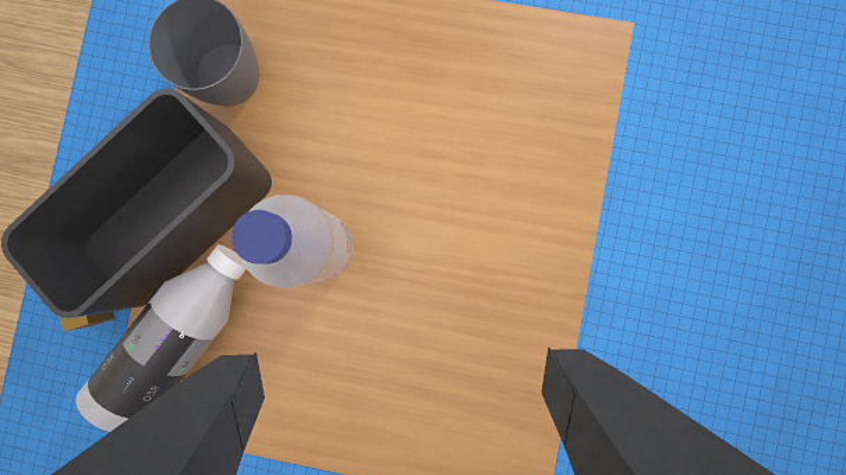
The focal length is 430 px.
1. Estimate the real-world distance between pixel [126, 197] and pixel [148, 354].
15cm.
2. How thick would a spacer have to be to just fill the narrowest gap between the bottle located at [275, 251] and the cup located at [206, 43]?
11cm.
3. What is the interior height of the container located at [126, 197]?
7cm.
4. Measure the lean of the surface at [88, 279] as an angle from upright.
0°.
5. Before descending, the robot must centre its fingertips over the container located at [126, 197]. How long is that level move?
23cm.
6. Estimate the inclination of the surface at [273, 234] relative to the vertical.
90°.
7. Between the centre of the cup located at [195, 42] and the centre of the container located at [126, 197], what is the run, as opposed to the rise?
13cm.
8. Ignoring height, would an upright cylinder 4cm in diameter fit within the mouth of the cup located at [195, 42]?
Yes.
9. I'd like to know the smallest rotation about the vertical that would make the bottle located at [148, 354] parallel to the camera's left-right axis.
52°.
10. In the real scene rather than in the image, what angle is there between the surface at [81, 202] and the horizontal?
90°.
